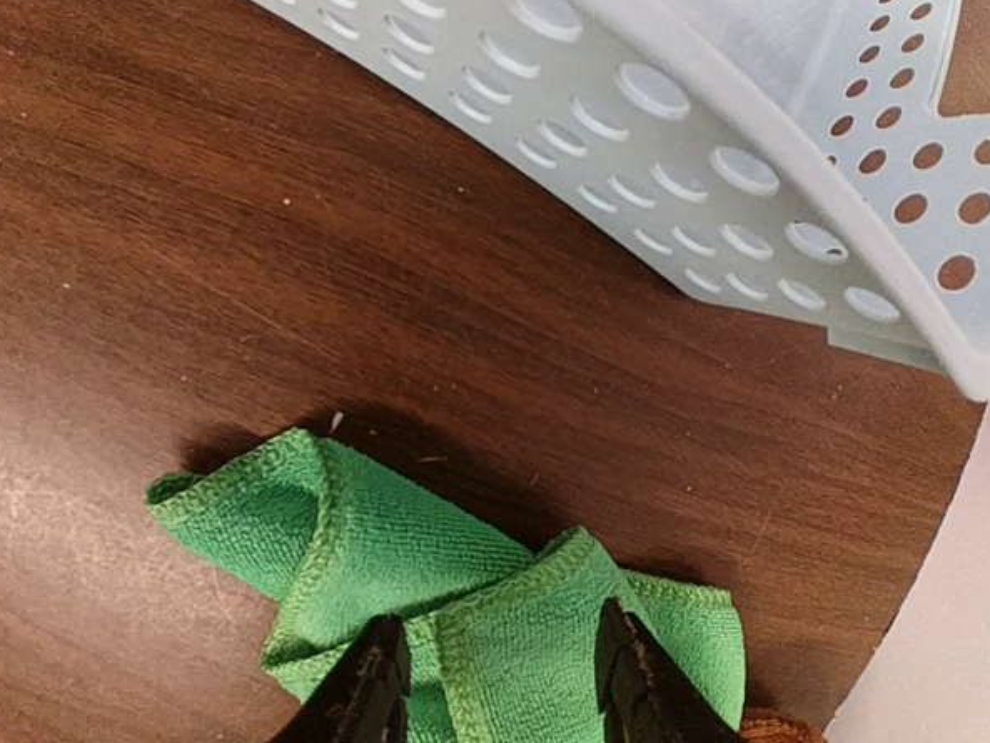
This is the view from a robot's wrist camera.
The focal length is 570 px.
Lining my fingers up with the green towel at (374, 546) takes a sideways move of 0.025m left.
